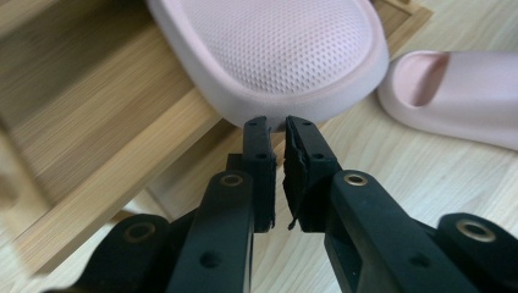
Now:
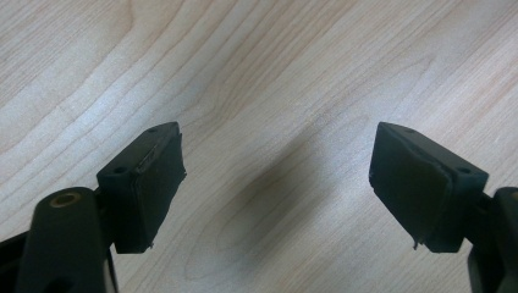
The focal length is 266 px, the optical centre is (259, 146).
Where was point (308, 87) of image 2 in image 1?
out of view
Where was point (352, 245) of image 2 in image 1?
out of view
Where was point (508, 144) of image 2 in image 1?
out of view
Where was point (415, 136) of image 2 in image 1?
on the gripper
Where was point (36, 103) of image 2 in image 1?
out of view
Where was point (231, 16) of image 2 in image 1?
[284, 272]
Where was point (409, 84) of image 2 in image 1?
out of view
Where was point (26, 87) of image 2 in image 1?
out of view
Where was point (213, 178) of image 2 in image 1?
out of view
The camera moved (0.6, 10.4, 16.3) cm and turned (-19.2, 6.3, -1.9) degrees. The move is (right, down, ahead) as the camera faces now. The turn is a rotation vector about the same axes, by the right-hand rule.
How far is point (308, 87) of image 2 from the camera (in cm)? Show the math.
In image 1: out of view, so can't triangulate
Estimated depth: about 14.1 cm
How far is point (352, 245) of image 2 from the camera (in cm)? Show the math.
In image 1: out of view, so can't triangulate
Estimated depth: about 13.8 cm
